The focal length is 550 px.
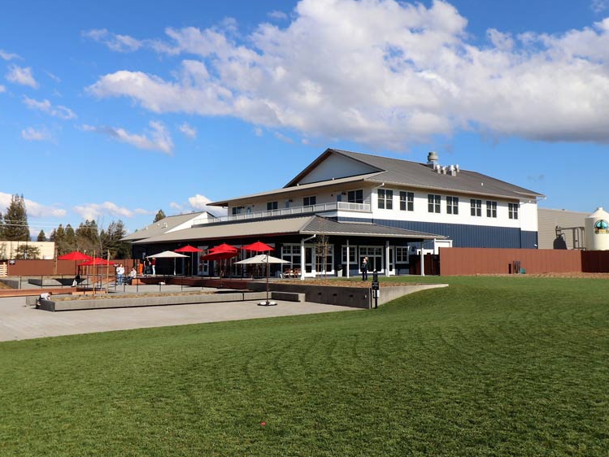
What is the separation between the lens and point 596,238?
5372 cm

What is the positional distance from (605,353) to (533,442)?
4573 mm

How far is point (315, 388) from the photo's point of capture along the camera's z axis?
8033mm

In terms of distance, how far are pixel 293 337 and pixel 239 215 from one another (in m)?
38.8

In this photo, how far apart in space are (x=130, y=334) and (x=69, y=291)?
19.5m

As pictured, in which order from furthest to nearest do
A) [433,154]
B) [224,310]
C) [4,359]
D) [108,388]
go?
[433,154]
[224,310]
[4,359]
[108,388]

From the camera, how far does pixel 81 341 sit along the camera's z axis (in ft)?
50.0

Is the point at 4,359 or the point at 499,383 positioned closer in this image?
the point at 499,383

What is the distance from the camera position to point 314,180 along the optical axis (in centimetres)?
5171

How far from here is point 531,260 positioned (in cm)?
4418

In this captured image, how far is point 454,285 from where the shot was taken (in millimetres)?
25202

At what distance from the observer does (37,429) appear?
7.05m

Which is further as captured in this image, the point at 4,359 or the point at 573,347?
the point at 4,359

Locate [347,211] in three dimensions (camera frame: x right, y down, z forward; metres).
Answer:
(3.12, -1.27, 39.63)

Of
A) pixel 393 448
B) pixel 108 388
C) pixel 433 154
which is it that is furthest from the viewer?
pixel 433 154

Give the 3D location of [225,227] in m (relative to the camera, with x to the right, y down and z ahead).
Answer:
(-6.75, -0.12, 47.38)

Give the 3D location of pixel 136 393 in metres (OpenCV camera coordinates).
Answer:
(-2.51, 2.47, 8.37)

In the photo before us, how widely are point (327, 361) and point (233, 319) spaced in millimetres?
10331

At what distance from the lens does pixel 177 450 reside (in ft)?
19.8

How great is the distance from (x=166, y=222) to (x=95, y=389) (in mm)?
62174

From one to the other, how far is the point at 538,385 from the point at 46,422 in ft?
21.3

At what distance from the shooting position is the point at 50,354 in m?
12.6

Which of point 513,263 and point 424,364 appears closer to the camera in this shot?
point 424,364
